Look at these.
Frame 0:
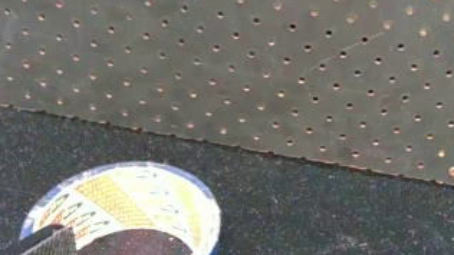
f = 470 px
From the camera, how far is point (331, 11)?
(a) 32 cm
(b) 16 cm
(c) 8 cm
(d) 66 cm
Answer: a
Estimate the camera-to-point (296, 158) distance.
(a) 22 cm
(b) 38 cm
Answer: b
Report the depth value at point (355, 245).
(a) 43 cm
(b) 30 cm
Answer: b
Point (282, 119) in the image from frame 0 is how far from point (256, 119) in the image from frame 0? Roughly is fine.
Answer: 2 cm
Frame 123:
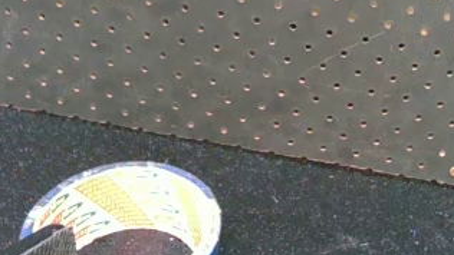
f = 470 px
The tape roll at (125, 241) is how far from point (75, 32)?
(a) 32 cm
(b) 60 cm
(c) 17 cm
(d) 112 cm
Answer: c
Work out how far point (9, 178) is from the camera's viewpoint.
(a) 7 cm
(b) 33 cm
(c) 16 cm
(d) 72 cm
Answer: b
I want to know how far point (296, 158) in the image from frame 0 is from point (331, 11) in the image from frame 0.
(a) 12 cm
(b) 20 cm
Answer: a
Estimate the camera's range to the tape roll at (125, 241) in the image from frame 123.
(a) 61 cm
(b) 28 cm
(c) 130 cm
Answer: b
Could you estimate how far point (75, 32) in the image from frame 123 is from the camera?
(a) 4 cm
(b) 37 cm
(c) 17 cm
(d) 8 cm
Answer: b
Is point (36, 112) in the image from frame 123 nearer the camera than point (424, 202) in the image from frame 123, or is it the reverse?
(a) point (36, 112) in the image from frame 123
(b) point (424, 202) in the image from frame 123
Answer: b
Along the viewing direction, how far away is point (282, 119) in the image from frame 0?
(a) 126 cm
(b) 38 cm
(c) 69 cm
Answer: b
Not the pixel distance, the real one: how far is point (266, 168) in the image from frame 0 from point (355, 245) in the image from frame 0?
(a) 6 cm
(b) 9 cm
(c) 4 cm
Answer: b
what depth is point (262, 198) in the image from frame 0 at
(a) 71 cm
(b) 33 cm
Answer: b
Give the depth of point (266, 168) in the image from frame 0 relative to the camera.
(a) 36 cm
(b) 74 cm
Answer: a
